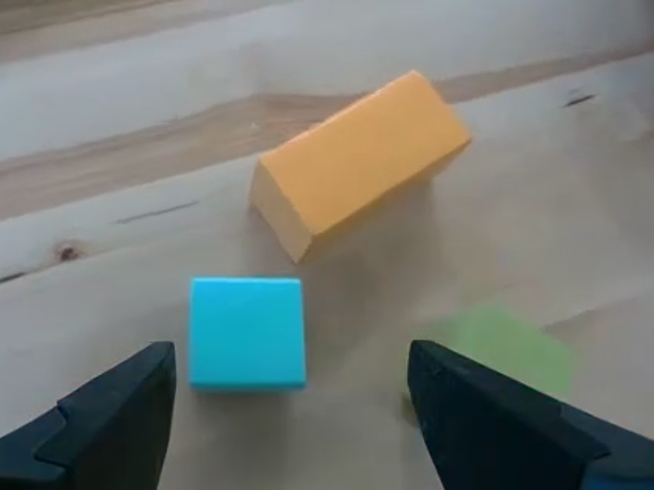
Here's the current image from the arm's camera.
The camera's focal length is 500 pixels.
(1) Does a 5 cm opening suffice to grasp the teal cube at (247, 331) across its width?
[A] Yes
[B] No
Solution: [A] Yes
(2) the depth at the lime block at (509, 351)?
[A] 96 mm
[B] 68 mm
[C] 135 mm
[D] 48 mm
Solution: [C] 135 mm
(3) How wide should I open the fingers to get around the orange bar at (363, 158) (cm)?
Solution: 2.9 cm
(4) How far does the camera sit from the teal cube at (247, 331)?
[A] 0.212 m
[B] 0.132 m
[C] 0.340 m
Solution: [B] 0.132 m
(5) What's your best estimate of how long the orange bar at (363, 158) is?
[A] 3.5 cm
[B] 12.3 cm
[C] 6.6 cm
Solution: [C] 6.6 cm
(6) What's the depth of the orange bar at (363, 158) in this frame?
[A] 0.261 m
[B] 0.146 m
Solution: [B] 0.146 m
